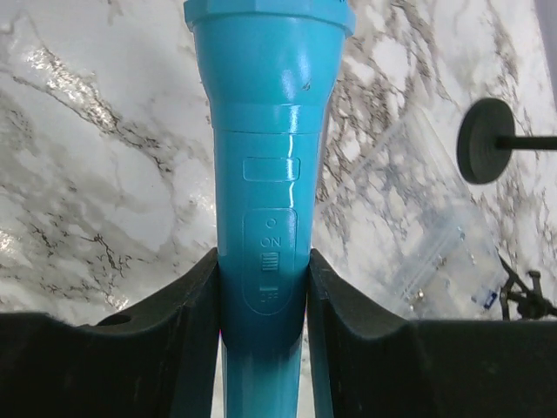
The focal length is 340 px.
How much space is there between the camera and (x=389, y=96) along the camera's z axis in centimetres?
34.1

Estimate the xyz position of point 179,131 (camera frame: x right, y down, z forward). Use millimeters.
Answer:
(-72, -58, 243)

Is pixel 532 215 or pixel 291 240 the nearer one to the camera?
pixel 291 240

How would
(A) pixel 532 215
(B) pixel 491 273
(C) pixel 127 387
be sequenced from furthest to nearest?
(A) pixel 532 215 → (B) pixel 491 273 → (C) pixel 127 387

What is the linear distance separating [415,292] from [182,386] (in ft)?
1.270

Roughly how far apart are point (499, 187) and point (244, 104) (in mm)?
510

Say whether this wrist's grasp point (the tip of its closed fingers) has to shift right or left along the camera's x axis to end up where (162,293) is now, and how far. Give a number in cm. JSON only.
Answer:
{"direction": "left", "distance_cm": 2.6}

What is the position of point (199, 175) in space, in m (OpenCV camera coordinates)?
(-0.061, -0.028, 0.257)

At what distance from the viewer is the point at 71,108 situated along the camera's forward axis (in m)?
0.208

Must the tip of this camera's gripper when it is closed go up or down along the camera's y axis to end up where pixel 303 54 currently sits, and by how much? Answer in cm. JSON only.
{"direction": "up", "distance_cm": 6.0}

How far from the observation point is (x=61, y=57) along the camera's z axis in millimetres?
200

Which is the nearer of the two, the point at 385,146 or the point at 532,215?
the point at 385,146

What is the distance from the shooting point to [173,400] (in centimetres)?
7.2

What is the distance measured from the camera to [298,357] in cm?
13.2

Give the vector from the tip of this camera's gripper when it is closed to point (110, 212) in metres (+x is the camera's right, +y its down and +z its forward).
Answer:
(-0.109, -0.019, 0.081)

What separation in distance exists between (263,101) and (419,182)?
33.9 centimetres

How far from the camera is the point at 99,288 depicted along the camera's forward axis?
0.236 meters

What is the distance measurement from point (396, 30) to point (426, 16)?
47 mm

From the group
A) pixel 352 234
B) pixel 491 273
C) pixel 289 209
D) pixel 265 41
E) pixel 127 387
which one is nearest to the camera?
pixel 127 387

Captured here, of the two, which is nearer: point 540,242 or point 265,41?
point 265,41

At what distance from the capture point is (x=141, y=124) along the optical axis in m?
0.230

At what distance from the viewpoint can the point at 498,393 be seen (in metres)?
0.030

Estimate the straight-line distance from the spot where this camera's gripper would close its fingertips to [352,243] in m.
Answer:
0.220

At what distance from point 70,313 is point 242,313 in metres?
0.175

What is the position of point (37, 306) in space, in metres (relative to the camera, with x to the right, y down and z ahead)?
(-0.157, 0.060, 0.218)

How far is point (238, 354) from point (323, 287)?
1.88 inches

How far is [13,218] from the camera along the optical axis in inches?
8.00
